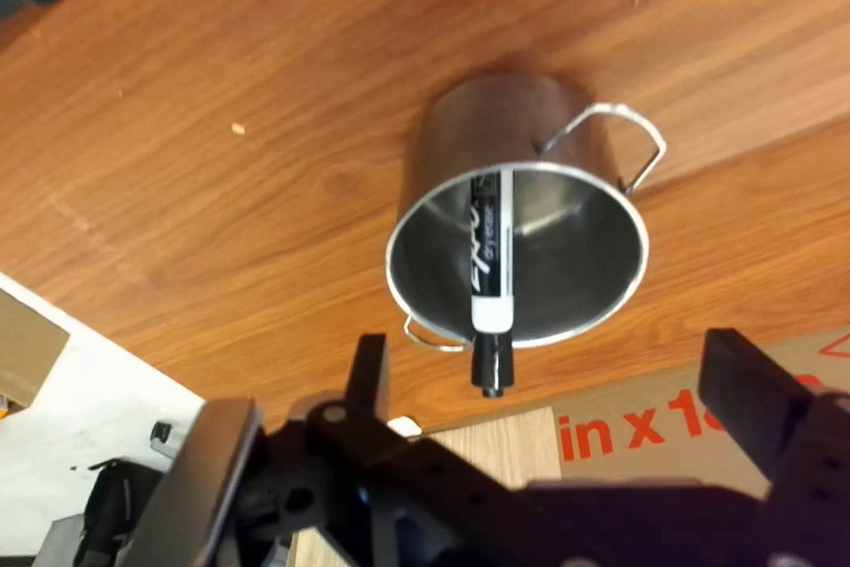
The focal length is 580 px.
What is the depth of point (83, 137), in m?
0.263
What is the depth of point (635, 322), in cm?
34.1
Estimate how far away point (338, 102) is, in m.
0.244
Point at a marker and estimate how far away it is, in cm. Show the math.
Pixel: (490, 321)
Opposite edges: (470, 283), (511, 283)
Size in the image = 511 - 470 = 41 px
Actual size ≈ 1.6 cm
Depth = focal length * actual size / size in the image = 580 * 1.6 / 41 = 22.6 cm
